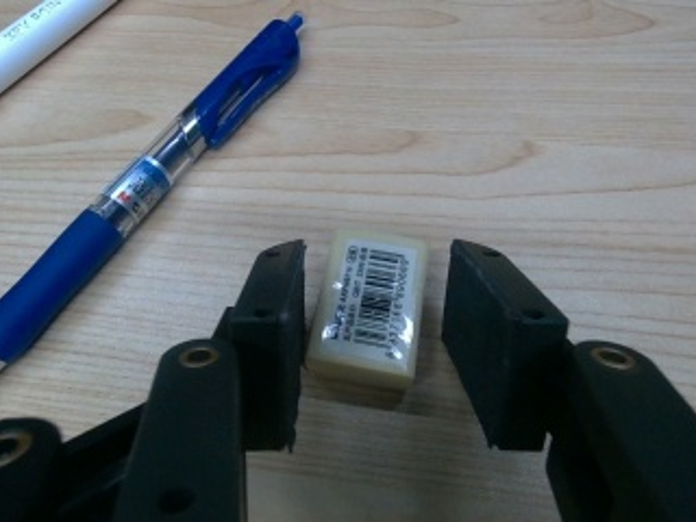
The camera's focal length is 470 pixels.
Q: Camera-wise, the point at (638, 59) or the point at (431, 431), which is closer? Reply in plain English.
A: The closer one is the point at (431, 431).
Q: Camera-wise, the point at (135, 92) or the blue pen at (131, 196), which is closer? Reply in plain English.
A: The closer one is the blue pen at (131, 196).
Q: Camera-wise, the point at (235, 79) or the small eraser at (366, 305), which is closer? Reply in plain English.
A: The closer one is the small eraser at (366, 305).
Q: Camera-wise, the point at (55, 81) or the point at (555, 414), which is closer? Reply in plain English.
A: The closer one is the point at (555, 414).
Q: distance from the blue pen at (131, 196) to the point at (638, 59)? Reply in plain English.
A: I get 16.3 centimeters.
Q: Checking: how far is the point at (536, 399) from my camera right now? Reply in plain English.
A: Roughly 7.3 centimeters.
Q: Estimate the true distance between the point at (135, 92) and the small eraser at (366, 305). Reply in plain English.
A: Roughly 10.9 centimeters in a straight line.
